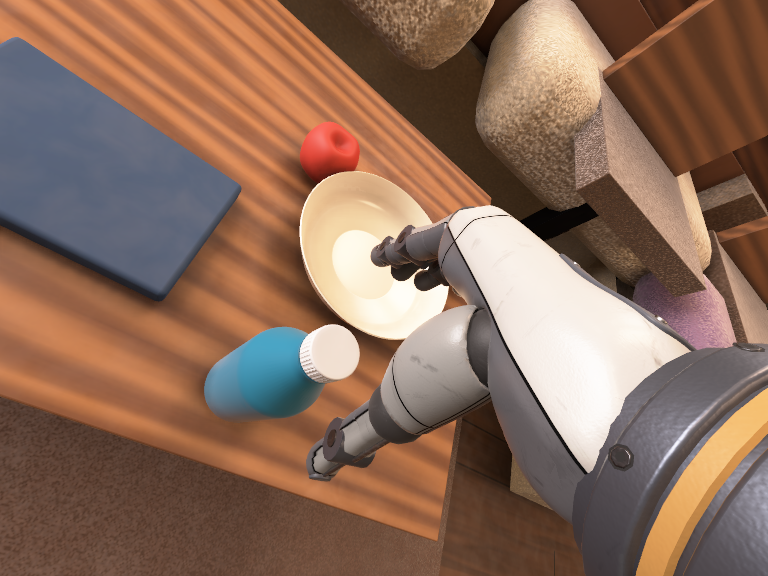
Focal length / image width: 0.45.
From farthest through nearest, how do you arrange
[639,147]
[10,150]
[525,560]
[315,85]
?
[525,560] → [639,147] → [315,85] → [10,150]

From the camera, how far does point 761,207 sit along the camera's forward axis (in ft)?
3.625

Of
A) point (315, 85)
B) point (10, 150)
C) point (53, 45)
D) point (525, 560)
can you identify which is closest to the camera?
point (10, 150)

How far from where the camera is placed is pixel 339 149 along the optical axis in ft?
1.583

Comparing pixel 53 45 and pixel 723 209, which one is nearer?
pixel 53 45

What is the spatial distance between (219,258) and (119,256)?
0.317 ft

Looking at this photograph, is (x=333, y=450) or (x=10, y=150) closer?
(x=333, y=450)

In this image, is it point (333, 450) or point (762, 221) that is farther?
point (762, 221)

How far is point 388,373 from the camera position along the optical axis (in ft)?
0.384

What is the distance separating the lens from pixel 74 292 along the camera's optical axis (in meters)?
0.319

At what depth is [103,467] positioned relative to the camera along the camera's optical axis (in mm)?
619

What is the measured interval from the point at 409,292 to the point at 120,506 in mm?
619

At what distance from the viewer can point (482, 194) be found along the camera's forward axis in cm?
78.1

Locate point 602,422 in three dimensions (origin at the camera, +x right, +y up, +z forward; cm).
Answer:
(3.9, -2.4, 6.5)

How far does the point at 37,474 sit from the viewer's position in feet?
1.877

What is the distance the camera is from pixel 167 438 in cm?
32.5

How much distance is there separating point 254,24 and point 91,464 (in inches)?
30.18

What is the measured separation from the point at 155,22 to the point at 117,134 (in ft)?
0.672

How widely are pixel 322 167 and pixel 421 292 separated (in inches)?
8.95

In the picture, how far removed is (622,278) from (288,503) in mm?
1096

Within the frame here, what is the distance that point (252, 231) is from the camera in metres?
0.438

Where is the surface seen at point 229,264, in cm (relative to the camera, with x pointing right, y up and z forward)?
(-17.6, 2.7, 40.8)

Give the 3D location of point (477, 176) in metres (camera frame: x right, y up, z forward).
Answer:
(0.344, 0.411, 1.322)
